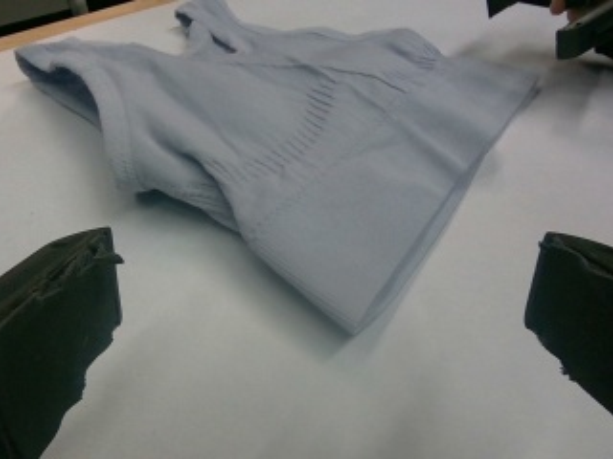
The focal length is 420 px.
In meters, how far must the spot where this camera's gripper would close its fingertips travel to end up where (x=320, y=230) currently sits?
0.072

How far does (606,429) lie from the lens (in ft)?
0.487

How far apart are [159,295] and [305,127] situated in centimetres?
11.9

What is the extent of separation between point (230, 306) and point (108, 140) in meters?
0.102

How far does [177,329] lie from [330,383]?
6.5cm

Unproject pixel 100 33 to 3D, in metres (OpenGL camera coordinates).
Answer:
(-0.206, 0.196, -0.402)

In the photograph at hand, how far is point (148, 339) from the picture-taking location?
163 mm

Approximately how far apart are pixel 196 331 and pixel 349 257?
7.1cm

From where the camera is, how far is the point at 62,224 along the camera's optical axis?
206mm

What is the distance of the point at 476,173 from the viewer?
0.848ft

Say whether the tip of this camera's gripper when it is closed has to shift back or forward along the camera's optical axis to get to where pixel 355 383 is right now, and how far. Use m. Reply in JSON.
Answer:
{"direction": "forward", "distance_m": 0.041}

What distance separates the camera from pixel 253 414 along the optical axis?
0.145 m

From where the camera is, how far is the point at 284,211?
18.5 centimetres

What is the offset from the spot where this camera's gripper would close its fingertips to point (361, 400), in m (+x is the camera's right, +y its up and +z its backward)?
(0.016, -0.054, -0.037)

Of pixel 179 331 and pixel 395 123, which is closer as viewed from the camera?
pixel 179 331

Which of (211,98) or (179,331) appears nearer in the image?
(179,331)

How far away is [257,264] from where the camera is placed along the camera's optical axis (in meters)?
0.195

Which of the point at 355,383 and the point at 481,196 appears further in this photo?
the point at 481,196

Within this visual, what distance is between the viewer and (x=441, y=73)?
0.335 m

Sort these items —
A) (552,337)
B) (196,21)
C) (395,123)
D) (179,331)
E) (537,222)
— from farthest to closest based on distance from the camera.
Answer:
(196,21) → (395,123) → (537,222) → (179,331) → (552,337)

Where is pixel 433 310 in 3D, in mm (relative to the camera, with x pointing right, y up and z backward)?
(54, -35, -182)

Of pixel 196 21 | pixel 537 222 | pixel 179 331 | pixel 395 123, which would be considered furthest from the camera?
pixel 196 21

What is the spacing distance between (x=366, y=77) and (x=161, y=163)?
0.139m

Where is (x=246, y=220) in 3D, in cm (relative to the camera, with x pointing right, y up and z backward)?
(-2.6, 0.4, -17.8)

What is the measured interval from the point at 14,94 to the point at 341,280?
11.67 inches

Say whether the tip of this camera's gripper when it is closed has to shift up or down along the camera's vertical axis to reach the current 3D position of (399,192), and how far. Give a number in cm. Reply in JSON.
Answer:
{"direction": "up", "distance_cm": 2.7}

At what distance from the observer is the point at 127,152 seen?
0.195 metres
